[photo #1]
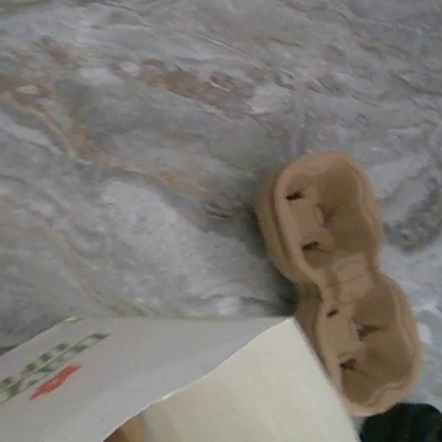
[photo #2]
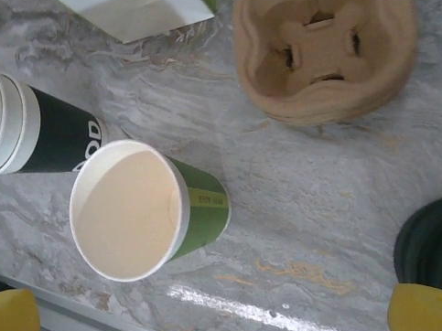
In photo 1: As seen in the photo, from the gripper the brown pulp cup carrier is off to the right.
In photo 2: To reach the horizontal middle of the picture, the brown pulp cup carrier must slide left.
